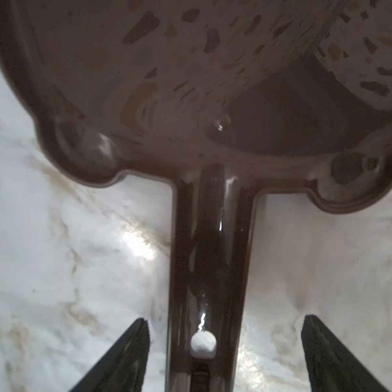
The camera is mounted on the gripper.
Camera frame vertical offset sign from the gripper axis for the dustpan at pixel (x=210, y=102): Up
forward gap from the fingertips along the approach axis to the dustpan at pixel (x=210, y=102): 1.4 inches
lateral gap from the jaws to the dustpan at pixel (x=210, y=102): 0.2 inches to the left
